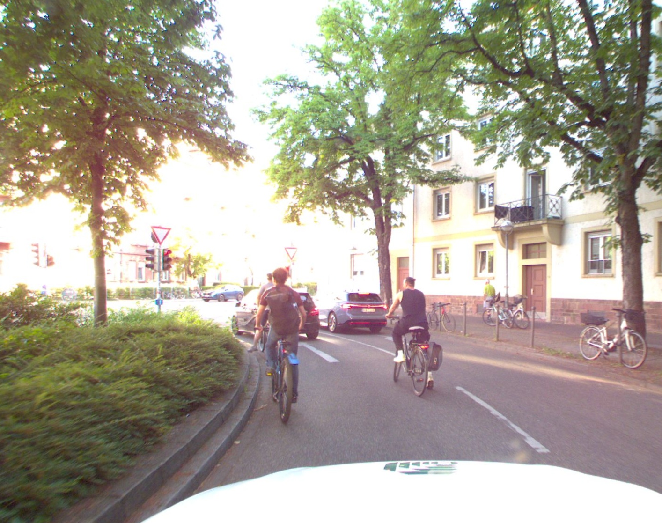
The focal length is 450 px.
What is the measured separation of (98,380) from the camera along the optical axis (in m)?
4.38

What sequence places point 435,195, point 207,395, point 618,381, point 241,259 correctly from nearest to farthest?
point 207,395, point 618,381, point 435,195, point 241,259

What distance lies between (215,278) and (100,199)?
52.7 metres

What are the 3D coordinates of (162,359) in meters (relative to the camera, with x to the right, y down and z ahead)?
(-2.01, 1.22, 6.07)

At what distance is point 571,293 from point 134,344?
577 inches

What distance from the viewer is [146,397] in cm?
440

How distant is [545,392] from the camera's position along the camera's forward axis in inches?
245

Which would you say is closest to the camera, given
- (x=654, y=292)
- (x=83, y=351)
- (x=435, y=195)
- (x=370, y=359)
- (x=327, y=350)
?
(x=83, y=351)

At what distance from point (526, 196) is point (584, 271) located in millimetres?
4485

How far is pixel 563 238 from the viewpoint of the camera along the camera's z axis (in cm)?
1614

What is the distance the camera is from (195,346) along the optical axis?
6538 millimetres

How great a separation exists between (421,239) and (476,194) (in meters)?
4.29

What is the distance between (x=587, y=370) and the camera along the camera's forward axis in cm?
790

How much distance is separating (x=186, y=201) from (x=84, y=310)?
1938 inches

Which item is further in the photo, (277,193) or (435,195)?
(435,195)

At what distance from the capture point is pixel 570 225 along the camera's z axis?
15888 millimetres

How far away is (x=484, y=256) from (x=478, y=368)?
13.9 m

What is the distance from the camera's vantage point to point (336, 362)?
9.48 metres

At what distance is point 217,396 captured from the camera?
569 centimetres

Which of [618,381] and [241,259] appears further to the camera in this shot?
[241,259]

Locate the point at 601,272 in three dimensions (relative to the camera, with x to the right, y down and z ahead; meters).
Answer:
(9.58, 0.34, 14.57)

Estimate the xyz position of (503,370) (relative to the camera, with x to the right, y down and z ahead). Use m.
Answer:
(3.29, 2.02, 8.05)
